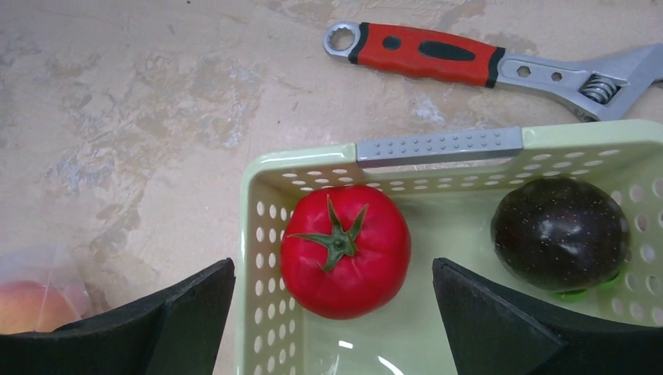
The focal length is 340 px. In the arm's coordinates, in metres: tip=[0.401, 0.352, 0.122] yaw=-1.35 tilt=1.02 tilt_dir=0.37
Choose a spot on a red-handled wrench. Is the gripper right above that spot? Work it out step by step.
Red-handled wrench: at (597, 86)
Where the gripper would land: (350, 253)
Offset right in the picture ≈ 0.155 m
Offset up in the picture ≈ 0.107 m
Picture right, in the arm's axes = (cos(yaw), sin(yaw)) = (cos(-1.35), sin(-1.35)) = (0.219, -0.976)
Picture up, in the arm's axes = (-sin(yaw), cos(yaw)) = (0.976, 0.219)
Move = offset right × picture right + offset up × picture up = 0.155 × (0.219, -0.976) + 0.107 × (0.976, 0.219) = (0.138, -0.128) m
New position = tip + move = (0.401, 0.352) + (0.138, -0.128) = (0.539, 0.224) m
Distance to move = √(0.138² + (-0.128)²) = 0.188 m
Lined up (within 0.02 m)? 0.188 ≥ 0.02, so no
